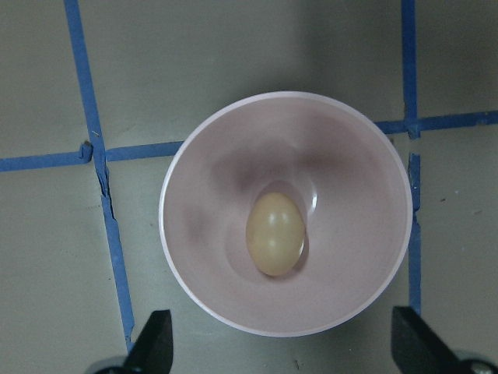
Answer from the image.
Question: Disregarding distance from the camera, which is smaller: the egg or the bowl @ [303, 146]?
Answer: egg

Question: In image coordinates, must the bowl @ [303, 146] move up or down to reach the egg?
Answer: down

